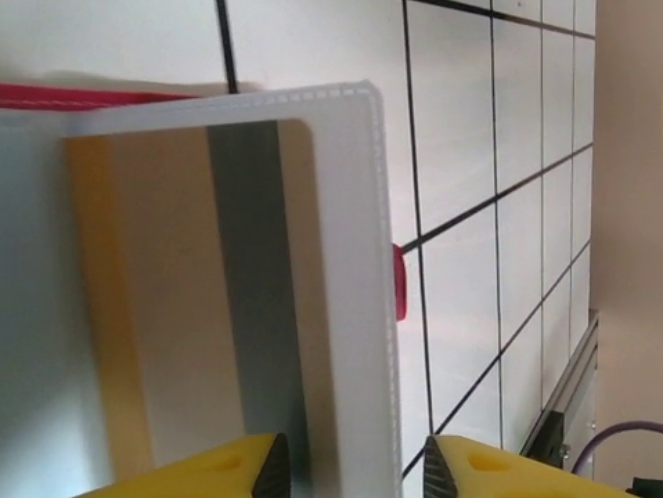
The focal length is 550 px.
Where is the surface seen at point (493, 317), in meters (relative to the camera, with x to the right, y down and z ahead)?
(0.097, 0.041, 0.325)

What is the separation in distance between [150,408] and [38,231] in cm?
4.0

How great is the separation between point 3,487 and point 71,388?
20mm

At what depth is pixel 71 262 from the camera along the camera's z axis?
0.358 ft

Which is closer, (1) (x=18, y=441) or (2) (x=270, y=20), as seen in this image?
(1) (x=18, y=441)

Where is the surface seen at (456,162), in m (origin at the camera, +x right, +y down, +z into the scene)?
(0.061, -0.042, 0.265)

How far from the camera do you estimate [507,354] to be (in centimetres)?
35.3

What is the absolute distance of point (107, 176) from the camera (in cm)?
10.5

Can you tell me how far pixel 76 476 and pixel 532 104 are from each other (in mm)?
344

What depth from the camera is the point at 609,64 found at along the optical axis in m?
0.560

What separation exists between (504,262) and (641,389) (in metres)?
0.424

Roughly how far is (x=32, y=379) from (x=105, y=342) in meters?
0.014

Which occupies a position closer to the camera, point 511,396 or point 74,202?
point 74,202

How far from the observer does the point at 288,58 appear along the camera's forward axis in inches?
6.36

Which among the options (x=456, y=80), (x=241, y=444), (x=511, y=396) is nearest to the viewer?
(x=241, y=444)

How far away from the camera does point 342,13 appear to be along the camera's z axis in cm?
18.1

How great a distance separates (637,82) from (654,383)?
1.124ft

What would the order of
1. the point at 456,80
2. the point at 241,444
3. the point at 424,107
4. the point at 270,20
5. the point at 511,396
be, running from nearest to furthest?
the point at 241,444
the point at 270,20
the point at 424,107
the point at 456,80
the point at 511,396

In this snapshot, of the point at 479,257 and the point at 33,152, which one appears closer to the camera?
the point at 33,152

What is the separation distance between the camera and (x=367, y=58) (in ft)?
0.642

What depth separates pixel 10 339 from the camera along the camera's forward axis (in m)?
0.101

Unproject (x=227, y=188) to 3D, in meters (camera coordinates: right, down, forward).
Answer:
(-0.017, -0.010, 0.093)

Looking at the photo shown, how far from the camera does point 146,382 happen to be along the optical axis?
109mm
